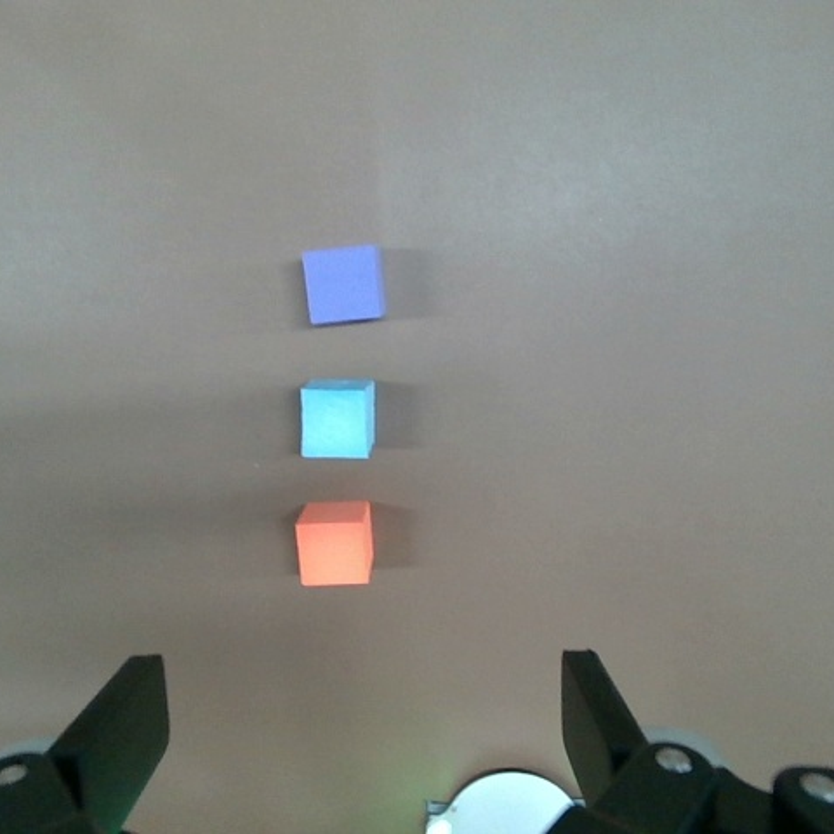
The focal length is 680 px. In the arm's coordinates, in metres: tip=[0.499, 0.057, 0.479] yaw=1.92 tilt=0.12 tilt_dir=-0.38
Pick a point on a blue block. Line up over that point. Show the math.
Blue block: pixel (337, 407)
Going straight down, the gripper lands at: (433, 378)
Gap right in the image ≈ -0.080 m
Gap up in the image ≈ -0.016 m
Image right, in the arm's axes = (cos(yaw), sin(yaw)) = (cos(1.92), sin(1.92)) = (-0.342, 0.940)
Image up, in the arm's axes = (-sin(yaw), cos(yaw)) = (-0.940, -0.342)
Move = gap right * image right + gap up * image up = -0.080 * (-0.342, 0.940) + (-0.016) * (-0.940, -0.342) = (0.042, -0.070) m
Target = tip + move = (0.499, 0.057) + (0.042, -0.070) = (0.541, -0.013) m
Length of the move = sqrt(0.042^2 + (-0.070)^2) = 0.082 m
Lined up before moving (within 0.02 m)? 0.082 >= 0.02, so no
